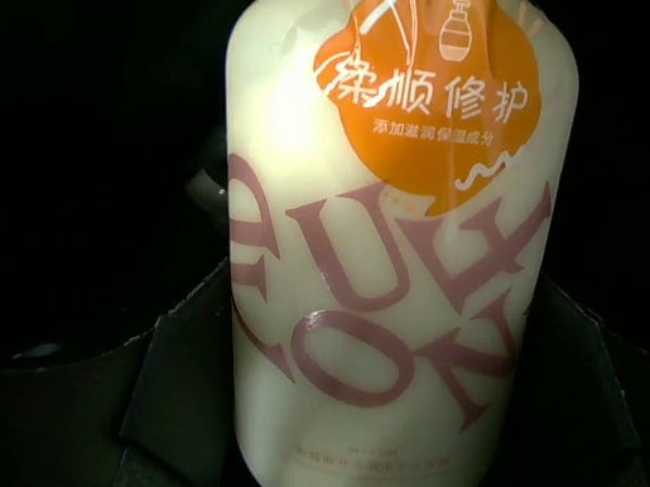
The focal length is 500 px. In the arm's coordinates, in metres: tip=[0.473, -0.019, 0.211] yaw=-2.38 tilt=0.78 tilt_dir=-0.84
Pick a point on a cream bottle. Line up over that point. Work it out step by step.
Cream bottle: at (401, 90)
Spot straight below the gripper: (377, 253)
Gap right in the image: about 0.004 m
Gap up in the image: about 0.042 m
Image right, in the arm's axes = (cos(yaw), sin(yaw)) = (cos(-2.38), sin(-2.38)) = (-0.724, -0.690)
Image up, in the arm's axes = (-sin(yaw), cos(yaw)) = (0.690, -0.724)
Move = gap right * image right + gap up * image up = 0.004 * (-0.724, -0.690) + 0.042 * (0.690, -0.724) = (0.026, -0.033) m
New position = tip + move = (0.473, -0.019) + (0.026, -0.033) = (0.499, -0.052) m
Length of the move = sqrt(0.026^2 + (-0.033)^2) = 0.042 m
Already lined up (within 0.02 m)? 0.042 >= 0.02, so no
